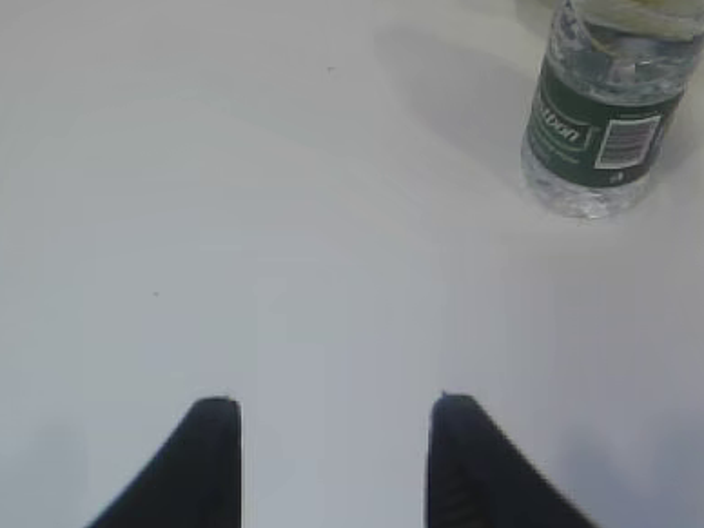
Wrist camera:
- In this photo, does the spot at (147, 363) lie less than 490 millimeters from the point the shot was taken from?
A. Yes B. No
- A
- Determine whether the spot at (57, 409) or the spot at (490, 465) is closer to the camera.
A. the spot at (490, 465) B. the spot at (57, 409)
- A
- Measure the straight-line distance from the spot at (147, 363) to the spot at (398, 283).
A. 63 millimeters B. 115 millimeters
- B
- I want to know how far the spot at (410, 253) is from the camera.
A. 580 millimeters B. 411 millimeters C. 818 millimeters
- B
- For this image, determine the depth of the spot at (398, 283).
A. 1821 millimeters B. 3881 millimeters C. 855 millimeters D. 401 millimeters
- D
